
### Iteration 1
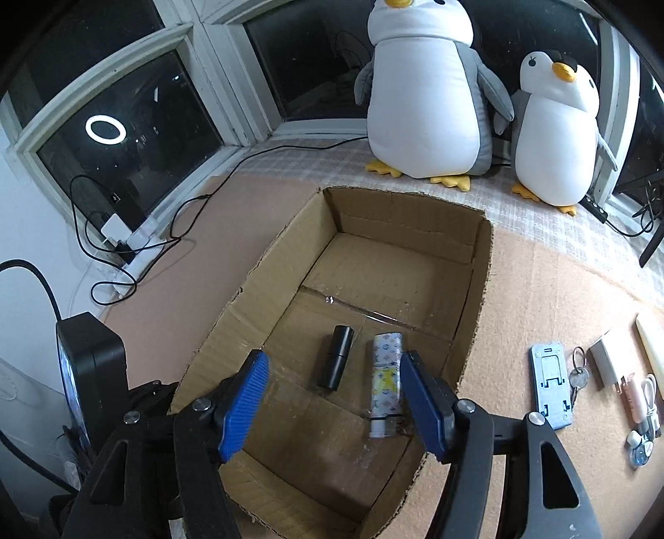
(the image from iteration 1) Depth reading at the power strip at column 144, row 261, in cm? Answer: 36.2
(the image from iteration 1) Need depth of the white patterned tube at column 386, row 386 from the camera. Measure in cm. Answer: 17.4

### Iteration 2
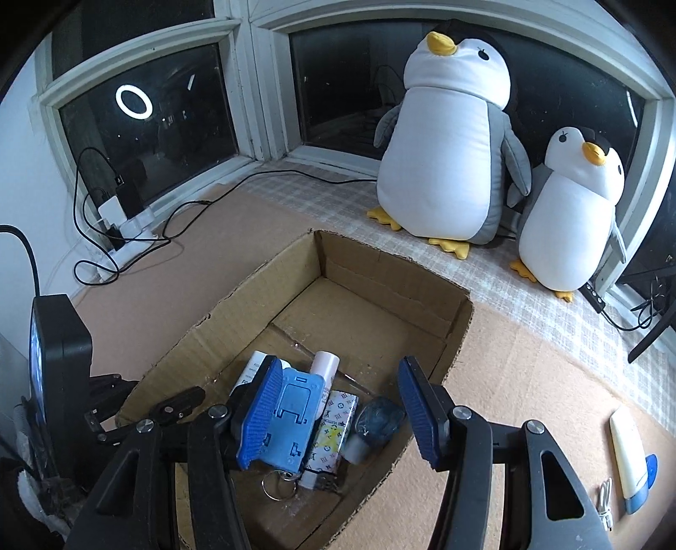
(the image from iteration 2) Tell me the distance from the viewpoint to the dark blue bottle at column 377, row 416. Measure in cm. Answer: 17.9
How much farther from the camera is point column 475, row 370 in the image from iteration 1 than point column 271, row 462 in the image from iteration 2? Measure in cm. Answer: 2.5
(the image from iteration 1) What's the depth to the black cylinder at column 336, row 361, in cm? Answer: 19.3
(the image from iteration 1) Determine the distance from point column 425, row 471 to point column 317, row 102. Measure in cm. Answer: 62.2
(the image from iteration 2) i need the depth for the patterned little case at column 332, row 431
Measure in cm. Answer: 17.3
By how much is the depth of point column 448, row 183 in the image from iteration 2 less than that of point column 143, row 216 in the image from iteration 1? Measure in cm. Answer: 10.8
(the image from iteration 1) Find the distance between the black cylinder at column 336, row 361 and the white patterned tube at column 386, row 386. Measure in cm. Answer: 4.3
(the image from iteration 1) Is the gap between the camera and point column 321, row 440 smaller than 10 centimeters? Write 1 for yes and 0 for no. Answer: 0
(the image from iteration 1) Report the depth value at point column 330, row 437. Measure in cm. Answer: 17.2
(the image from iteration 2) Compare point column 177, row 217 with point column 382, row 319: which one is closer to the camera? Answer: point column 382, row 319
